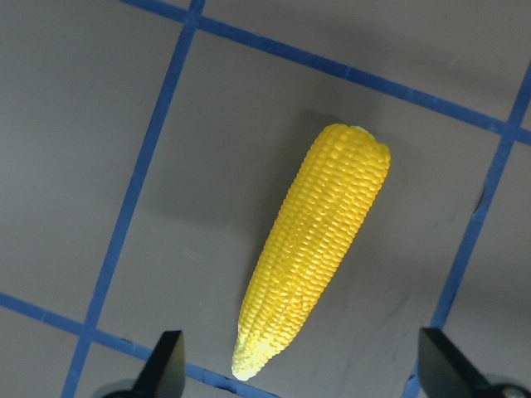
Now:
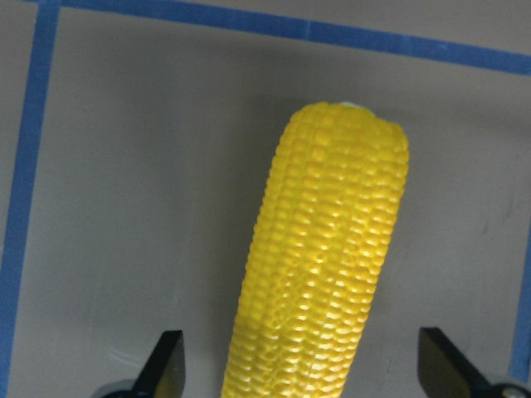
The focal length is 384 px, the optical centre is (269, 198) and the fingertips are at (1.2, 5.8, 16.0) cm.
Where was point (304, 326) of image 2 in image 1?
[305, 248]
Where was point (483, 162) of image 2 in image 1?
[443, 181]
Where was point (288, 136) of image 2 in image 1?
[319, 140]
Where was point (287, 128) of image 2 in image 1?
[320, 135]
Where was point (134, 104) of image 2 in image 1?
[229, 99]
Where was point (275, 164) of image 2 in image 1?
[308, 154]
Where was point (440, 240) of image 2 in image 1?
[404, 225]
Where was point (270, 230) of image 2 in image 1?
[297, 192]
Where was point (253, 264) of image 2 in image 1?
[284, 210]
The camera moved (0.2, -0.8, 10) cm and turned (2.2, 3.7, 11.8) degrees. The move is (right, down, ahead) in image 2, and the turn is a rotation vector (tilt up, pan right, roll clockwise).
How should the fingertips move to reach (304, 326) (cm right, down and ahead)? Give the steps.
In image 1: (305, 248)
Lens distortion: small
With the camera's turn undone = (305, 248) rotated by (-2.2, -3.7, -11.8) degrees = (291, 257)
Disparity in y = 257 − 326 = -69 px
Pixels from centre = 257 − 198 = 59 px
Depth = (focal length × move down − pixels from centre × move ahead) / disparity = (384 × (-0.8) − 59 × 10) / (-69) = (-307.2 − 590) / (-69) = -897.2 / (-69) = 13.0 cm
Right of the camera = (x − centre x) × depth / focal length = (304 − 269) × 13.0 / 384 = 1.2 cm
Down from the camera = (y − centre y) × depth / focal length = (326 − 198) × 13.0 / 384 = 4.3 cm
From the fingertips = (right, down, depth) − fingertips = (1.2, 4.3, 13.0) − (1.2, 5.8, 16.0) = (0.0, -1.5, -3.0) cm
Is that point where the fingertips would close? no
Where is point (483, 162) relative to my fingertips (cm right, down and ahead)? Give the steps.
In image 1: (443, 181)
Lens distortion: small
With the camera's turn undone = (443, 181) rotated by (-2.2, -3.7, -11.8) degrees = (408, 164)
Disparity in x = 408 − 483 = -75 px
Pixels from centre = 408 − 269 = 139 px
Depth = (focal length × move right − pixels from centre × move ahead) / disparity = (384 × 0.2 − 139 × 10) / (-75) = (76.8 − 1390) / (-75) = -1313.2 / (-75) = 17.5 cm
Right of the camera = (x − centre x) × depth / focal length = (483 − 269) × 17.5 / 384 = 9.8 cm
Down from the camera = (y − centre y) × depth / focal length = (162 − 198) × 17.5 / 384 = -1.6 cm
From the fingertips = (right, down, depth) − fingertips = (9.8, -1.6, 17.5) − (1.2, 5.8, 16.0) = (8.6, -7.4, 1.5) cm
Is that point where the fingertips would close? no
